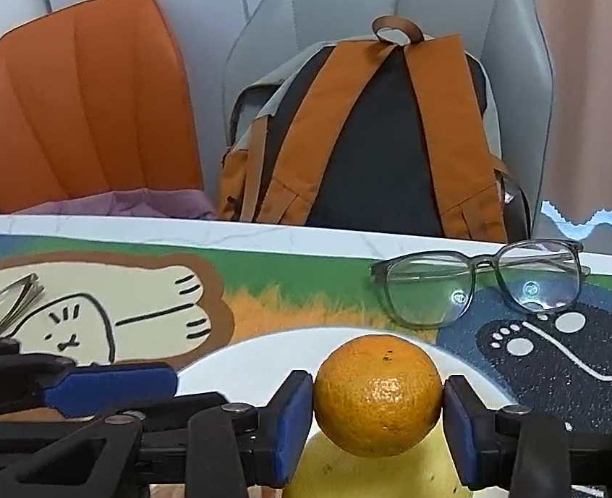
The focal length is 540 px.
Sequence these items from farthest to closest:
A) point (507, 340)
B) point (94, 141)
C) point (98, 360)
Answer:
1. point (94, 141)
2. point (98, 360)
3. point (507, 340)

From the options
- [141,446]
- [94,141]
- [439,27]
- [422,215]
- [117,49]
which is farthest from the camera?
[94,141]

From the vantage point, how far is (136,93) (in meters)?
0.946

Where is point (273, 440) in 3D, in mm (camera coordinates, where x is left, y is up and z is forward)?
(7, -37, 101)

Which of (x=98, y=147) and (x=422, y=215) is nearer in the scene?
(x=422, y=215)

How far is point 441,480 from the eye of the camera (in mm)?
176

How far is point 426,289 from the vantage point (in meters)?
0.329

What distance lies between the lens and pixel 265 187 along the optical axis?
636 mm

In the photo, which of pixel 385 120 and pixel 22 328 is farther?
pixel 385 120

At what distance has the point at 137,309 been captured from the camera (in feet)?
1.249

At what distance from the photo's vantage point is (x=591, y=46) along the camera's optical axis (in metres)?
1.132

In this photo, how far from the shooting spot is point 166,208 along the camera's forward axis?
39.01 inches

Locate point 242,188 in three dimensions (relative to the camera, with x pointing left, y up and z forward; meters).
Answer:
(0.081, 0.076, 0.680)

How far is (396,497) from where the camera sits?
0.568ft

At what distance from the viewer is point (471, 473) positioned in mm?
95

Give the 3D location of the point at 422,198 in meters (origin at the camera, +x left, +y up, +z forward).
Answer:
(-0.125, 0.054, 0.568)

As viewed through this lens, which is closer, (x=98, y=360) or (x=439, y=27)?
(x=98, y=360)

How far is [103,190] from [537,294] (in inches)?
37.00

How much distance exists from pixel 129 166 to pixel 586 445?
104.0cm

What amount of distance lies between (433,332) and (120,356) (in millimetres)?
204

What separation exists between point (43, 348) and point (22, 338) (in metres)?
0.031

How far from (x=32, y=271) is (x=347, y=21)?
1.714 feet

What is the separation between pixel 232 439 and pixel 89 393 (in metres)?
0.111
